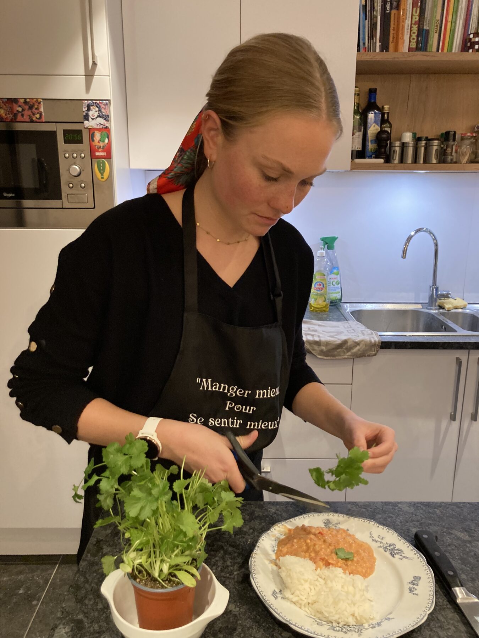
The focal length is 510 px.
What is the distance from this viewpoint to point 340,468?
745 mm

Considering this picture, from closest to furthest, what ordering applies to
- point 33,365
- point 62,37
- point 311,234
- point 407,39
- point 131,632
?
1. point 131,632
2. point 33,365
3. point 62,37
4. point 407,39
5. point 311,234

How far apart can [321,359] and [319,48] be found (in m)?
1.15

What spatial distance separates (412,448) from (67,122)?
1.72m

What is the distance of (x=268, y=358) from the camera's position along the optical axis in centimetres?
104

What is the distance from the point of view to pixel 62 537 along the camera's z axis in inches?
83.3

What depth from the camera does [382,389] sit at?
6.18 ft

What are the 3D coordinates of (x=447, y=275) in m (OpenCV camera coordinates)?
(0.98, -0.21, 2.42)

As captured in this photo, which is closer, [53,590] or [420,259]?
[53,590]

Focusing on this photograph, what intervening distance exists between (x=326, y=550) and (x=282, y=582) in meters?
0.08

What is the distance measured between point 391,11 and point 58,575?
2599mm

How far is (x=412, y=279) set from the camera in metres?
2.44

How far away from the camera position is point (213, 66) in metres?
1.88

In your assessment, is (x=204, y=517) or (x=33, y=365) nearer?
(x=204, y=517)

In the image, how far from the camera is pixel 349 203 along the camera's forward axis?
2.36 m

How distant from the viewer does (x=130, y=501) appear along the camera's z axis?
0.59 metres

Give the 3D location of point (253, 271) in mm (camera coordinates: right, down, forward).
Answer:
(30, -101, 1078)

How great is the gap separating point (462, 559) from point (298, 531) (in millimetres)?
259

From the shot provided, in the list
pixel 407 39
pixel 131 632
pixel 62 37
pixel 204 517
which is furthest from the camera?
pixel 407 39

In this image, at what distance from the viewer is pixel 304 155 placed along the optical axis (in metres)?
0.82

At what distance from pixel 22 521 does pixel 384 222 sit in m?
2.02

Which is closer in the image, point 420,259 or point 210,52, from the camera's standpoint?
point 210,52

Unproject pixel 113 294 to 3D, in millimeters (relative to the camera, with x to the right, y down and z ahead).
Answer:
(-232, -45, 938)
